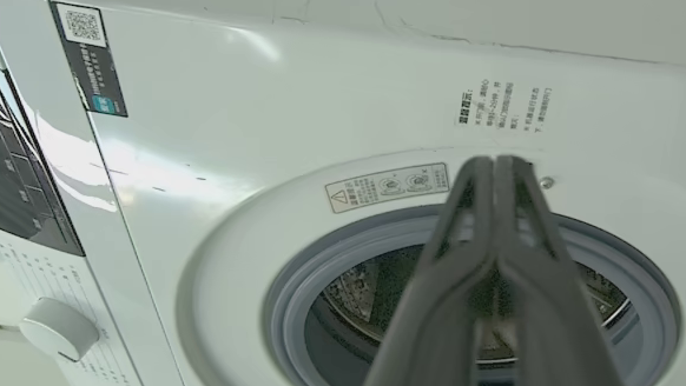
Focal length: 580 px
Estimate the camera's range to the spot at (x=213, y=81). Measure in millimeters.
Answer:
About 325 mm.
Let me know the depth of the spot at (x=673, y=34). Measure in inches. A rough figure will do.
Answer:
About 11 in.
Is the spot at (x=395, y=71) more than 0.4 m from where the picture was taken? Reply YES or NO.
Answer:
NO.
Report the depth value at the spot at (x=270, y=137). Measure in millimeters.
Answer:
About 345 mm.
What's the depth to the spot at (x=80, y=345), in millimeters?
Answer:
About 531 mm.
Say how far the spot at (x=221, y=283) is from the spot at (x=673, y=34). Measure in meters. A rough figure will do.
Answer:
About 0.36 m.
